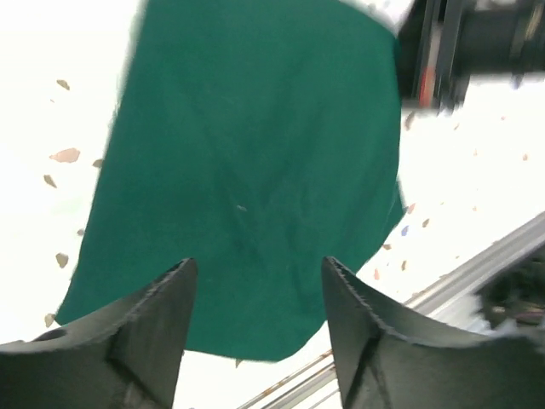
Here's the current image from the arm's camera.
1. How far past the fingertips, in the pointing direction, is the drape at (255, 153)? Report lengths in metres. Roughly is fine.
~0.14 metres
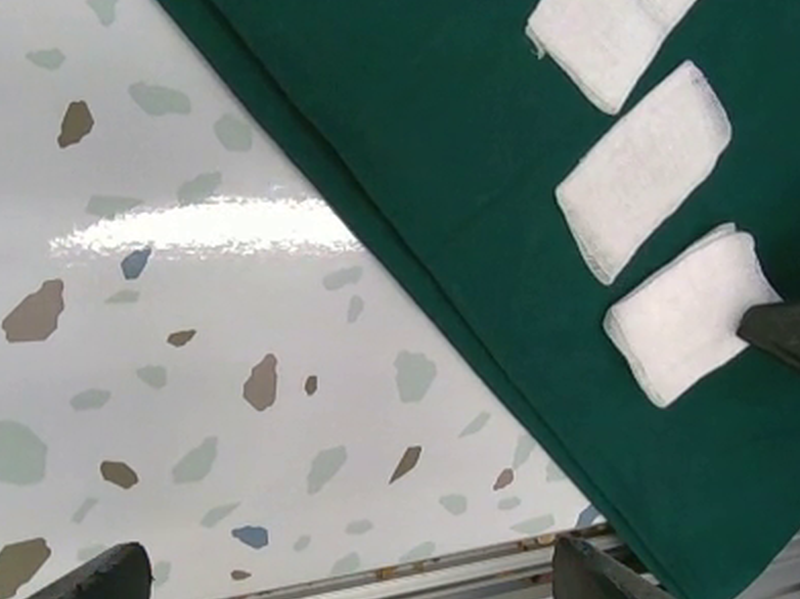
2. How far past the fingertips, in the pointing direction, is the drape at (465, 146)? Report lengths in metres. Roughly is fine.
~0.16 metres
